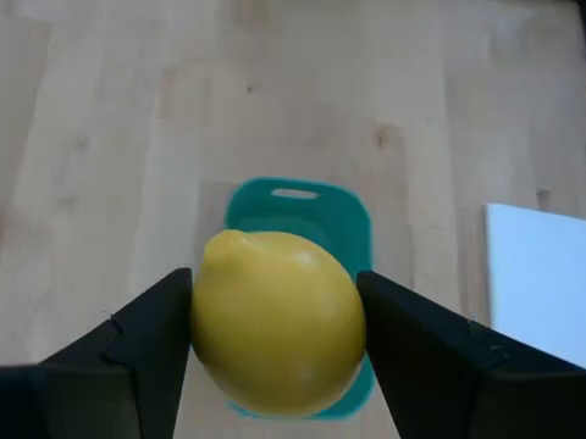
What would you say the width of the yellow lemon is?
40 millimetres.

